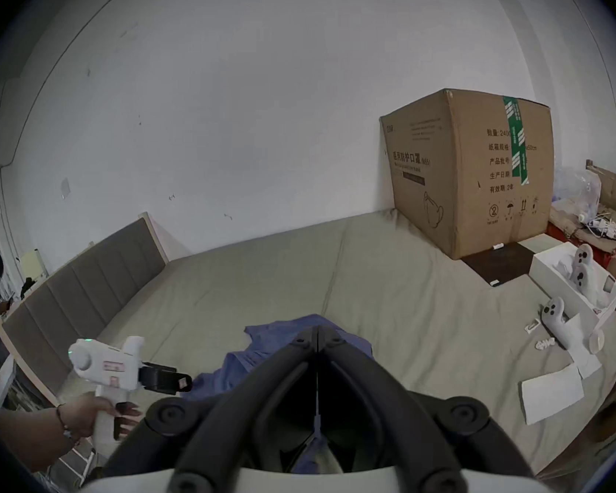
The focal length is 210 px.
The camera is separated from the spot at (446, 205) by 21.1 inches.
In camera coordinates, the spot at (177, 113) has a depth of 34.5 inches.
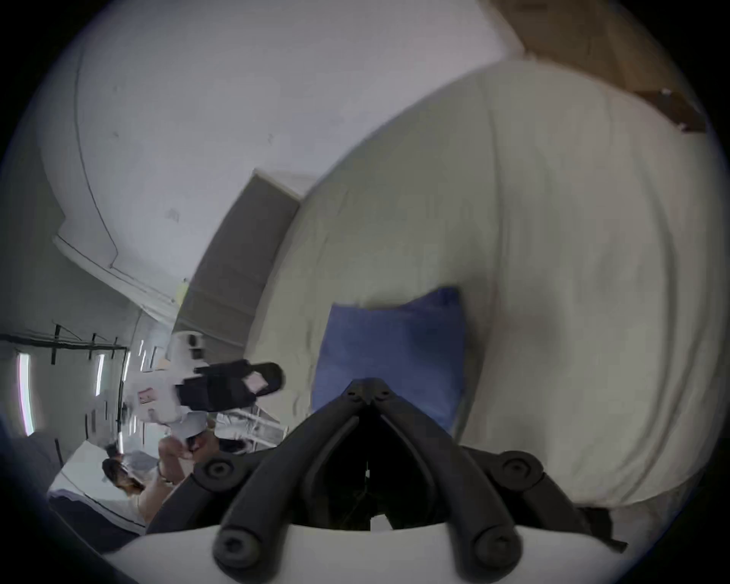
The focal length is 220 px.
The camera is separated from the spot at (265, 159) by 41.2 inches.
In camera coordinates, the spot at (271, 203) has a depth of 43.3 inches.
